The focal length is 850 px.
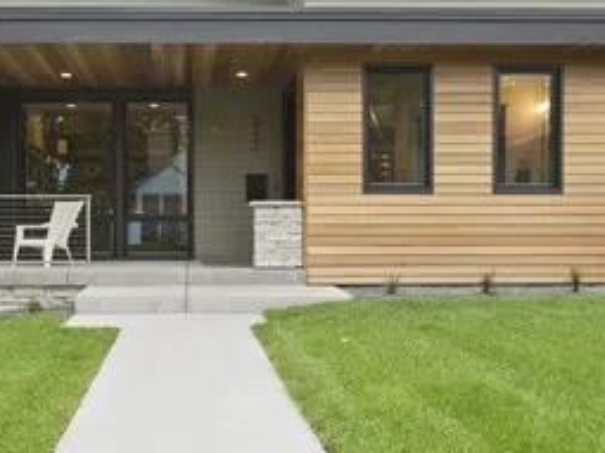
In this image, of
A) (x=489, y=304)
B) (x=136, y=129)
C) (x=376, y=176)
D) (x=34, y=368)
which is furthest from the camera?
(x=136, y=129)

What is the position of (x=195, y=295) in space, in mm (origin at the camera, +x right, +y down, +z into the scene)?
(-1083, 662, 8491)

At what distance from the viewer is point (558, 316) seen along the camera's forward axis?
7616 mm

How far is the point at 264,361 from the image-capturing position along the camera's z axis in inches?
235

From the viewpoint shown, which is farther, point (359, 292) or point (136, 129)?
point (136, 129)

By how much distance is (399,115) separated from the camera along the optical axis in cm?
976

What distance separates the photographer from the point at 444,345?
20.4 ft

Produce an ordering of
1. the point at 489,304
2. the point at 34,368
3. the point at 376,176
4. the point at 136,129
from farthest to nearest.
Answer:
the point at 136,129 > the point at 376,176 > the point at 489,304 > the point at 34,368

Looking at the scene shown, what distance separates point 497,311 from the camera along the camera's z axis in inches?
308

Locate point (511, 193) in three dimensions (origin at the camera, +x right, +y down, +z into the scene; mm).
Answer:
(2308, -412, 9926)

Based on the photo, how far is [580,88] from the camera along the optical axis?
32.4ft

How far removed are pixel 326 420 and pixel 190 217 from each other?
25.7ft

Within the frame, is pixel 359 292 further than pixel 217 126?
No

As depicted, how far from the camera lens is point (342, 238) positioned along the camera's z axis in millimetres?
9733

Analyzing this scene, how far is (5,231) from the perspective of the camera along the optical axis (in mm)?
10842

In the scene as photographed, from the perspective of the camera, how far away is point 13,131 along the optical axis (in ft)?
37.6

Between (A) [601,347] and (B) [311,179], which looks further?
(B) [311,179]

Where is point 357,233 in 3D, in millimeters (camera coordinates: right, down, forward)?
(577, 50, 9738)

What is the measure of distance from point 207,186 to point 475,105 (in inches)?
160

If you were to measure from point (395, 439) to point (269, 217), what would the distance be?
5.93m

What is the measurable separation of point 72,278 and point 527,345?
16.5ft

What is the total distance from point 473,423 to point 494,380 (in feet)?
3.03

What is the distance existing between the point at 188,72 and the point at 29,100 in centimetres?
242
